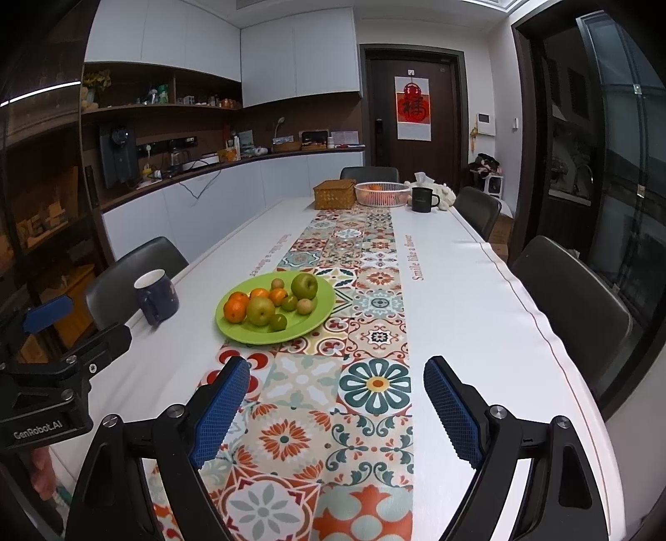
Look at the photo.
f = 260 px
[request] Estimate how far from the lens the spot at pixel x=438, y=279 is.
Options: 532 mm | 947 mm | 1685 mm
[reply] 532 mm
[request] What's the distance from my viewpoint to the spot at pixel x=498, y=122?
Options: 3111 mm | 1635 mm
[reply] 1635 mm
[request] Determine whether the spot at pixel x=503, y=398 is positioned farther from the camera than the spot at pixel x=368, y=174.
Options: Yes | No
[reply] No
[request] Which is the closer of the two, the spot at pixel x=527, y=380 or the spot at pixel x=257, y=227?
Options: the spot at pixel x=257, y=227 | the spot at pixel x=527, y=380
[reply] the spot at pixel x=527, y=380
